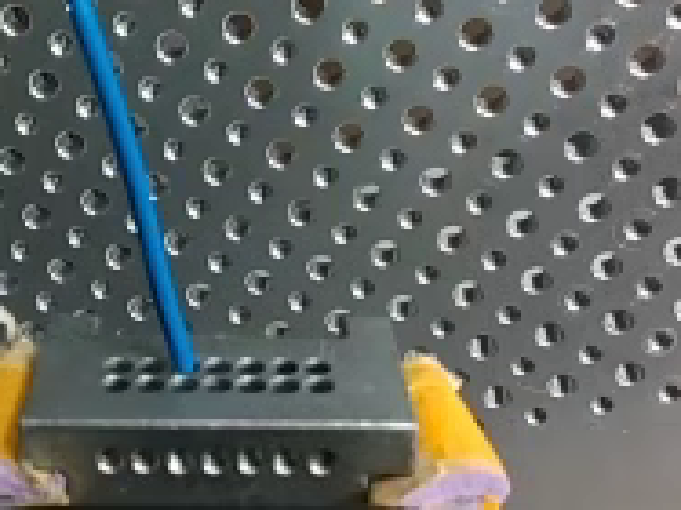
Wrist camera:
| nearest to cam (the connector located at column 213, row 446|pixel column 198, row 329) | the connector located at column 213, row 446 |
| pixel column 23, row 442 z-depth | 121 mm |
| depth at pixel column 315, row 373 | 133 mm |
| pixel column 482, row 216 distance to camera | 326 mm |
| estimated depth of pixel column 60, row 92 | 309 mm |
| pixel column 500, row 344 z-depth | 349 mm |
